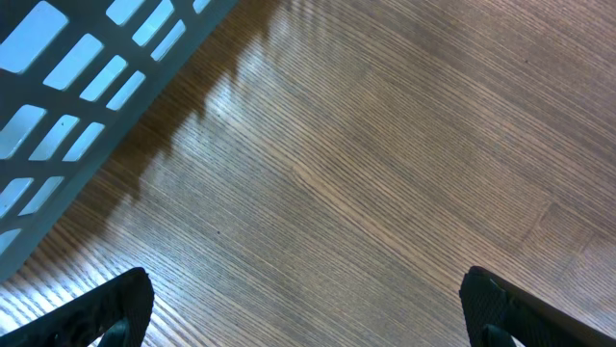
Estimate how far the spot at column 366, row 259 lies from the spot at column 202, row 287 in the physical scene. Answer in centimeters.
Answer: around 11.6cm
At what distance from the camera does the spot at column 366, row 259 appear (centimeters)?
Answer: around 22.0cm
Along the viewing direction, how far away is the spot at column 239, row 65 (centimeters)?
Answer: around 23.0cm
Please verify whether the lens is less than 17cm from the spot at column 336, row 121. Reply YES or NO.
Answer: NO
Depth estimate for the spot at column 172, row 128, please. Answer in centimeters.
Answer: around 22.6cm
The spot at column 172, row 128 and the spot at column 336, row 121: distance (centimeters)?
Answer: around 11.9cm
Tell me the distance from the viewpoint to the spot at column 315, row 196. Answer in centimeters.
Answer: around 22.3cm
